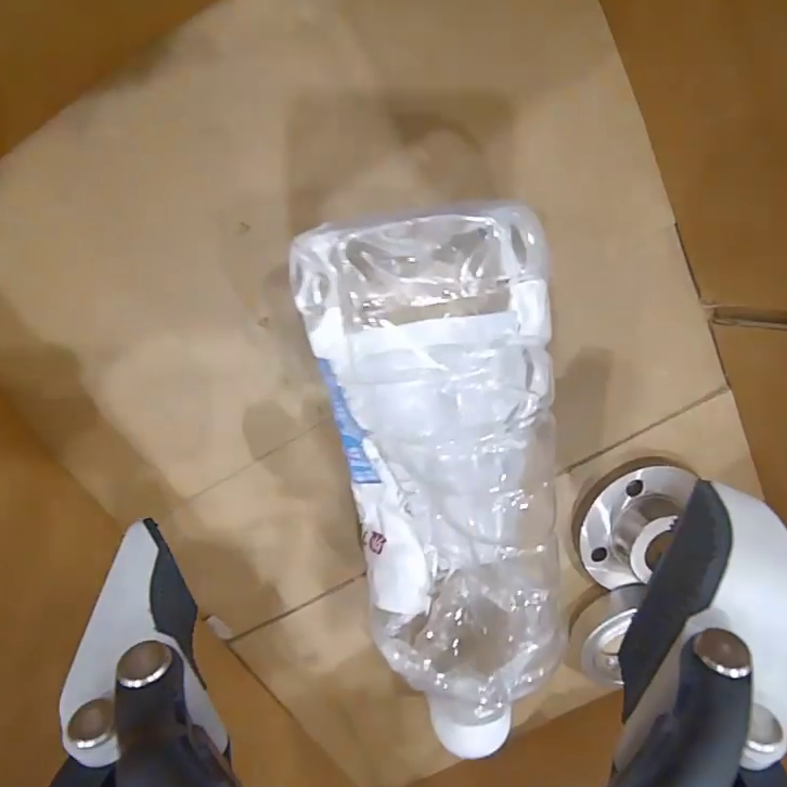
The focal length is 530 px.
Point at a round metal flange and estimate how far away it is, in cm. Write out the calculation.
Location: (629, 514)
Opposite edges: (597, 582), (653, 464)
Apparent size = sqrt((653 - 597)^2 + (582 - 464)^2) = 131 px
True size ≈ 5.4 cm
Distance = focal length * true size / apparent size = 530 * 5.4 / 131 = 21.8 cm
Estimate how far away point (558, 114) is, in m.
0.160
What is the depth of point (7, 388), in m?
0.172
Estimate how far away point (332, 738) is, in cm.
24.2
